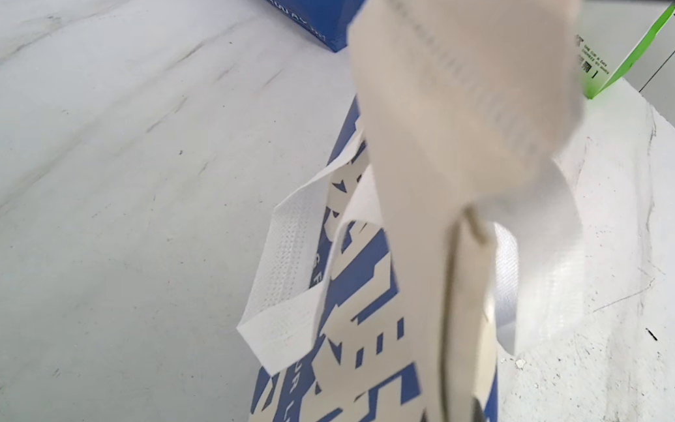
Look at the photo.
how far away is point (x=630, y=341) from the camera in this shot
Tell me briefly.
Maybe 35.8cm.
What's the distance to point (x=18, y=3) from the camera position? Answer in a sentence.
I'd estimate 41.3cm.
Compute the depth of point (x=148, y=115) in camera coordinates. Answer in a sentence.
That's 38.2cm.
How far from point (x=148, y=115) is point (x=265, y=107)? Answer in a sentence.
That's roughly 8.8cm.
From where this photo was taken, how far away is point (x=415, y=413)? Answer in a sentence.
I'd estimate 9.8cm.
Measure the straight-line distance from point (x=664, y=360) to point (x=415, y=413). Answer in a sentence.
That's roughly 38.8cm.
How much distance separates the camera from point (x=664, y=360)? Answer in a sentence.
I'd estimate 35.5cm.
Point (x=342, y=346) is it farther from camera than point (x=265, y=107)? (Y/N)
N
